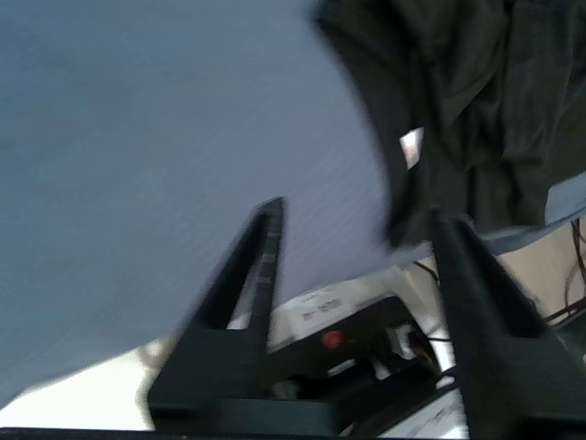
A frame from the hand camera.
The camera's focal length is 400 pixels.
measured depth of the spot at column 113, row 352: 27cm
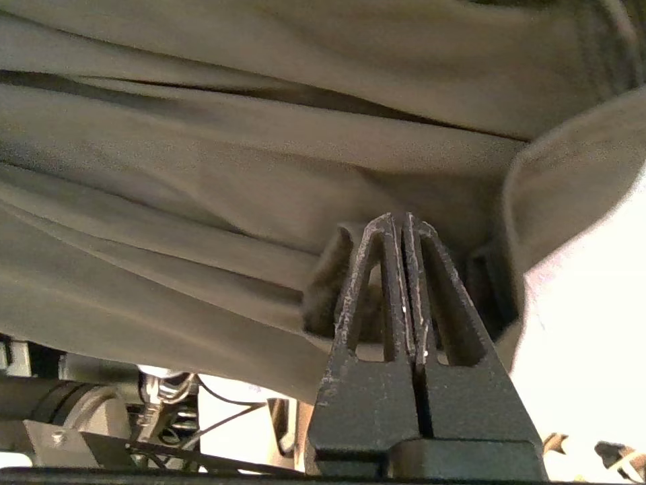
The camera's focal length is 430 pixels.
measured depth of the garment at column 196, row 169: 17cm
